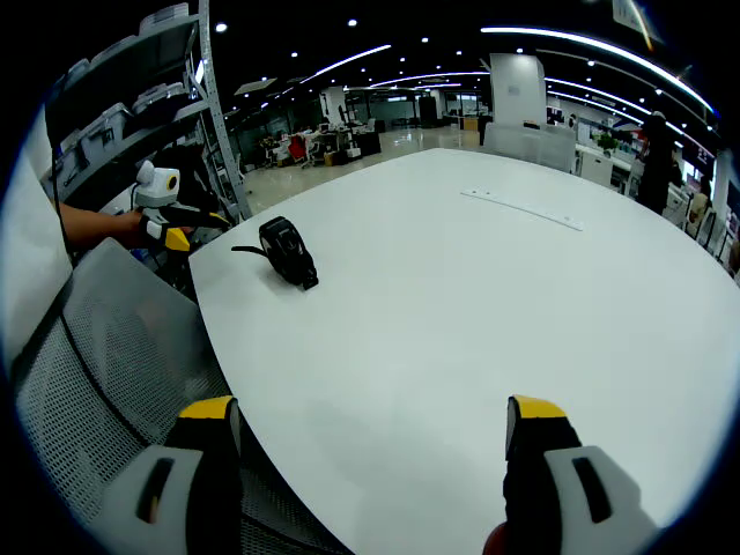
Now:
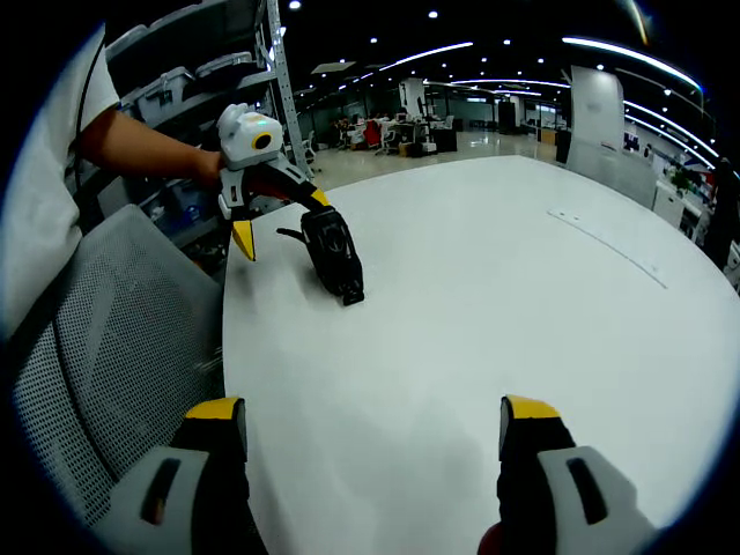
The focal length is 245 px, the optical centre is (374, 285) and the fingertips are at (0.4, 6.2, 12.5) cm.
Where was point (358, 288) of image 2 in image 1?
[313, 275]
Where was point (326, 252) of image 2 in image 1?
[285, 250]
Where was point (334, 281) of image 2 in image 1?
[293, 273]
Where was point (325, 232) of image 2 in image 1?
[281, 236]
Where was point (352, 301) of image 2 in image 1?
[310, 285]
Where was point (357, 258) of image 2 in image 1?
[308, 253]
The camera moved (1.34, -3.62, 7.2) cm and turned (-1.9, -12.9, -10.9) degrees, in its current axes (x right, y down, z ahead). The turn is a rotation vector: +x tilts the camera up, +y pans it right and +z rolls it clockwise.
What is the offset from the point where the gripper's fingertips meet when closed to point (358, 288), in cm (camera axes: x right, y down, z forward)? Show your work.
Same point in image 1: (313, 275)
Lens distortion: small
Without the rotation = (313, 275) rotated by (1.9, 12.9, 10.9) degrees = (373, 261)
Shift in y = 261 - 288 = -27 px
Pixels from centre = 261 - 285 = -24 px
Depth = (focal length * move down - pixels from centre * move ahead) / shift = (245 * (-3.62) - (-24) * 7.2) / (-27) = (-886.9 - (-172.8)) / (-27) = -714.1 / (-27) = 26.4 cm
Right of the camera = (x - centre x) * depth / focal length = (358 - 374) * 26.4 / 245 = -1.7 cm
Down from the camera = (y - centre y) * depth / focal length = (288 - 285) * 26.4 / 245 = 0.3 cm
Offset = (right, down, depth) - fingertips = (-1.7, 0.3, 26.4) - (0.4, 6.2, 12.5) = (-2.1, -5.9, 13.9) cm
Between the fingers? no
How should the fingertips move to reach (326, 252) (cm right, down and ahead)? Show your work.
Same point in image 1: (285, 250)
Lens distortion: too large to triangulate
Estimated depth ≈ 24.9 cm
Right of the camera = (x - centre x) * depth / focal length = (326 - 374) * 24.9 / 245 = -4.9 cm
Down from the camera = (y - centre y) * depth / focal length = (252 - 285) * 24.9 / 245 = -3.4 cm
Offset = (right, down, depth) - fingertips = (-4.9, -3.4, 24.9) - (0.4, 6.2, 12.5) = (-5.3, -9.6, 12.4) cm
Between the fingers? no
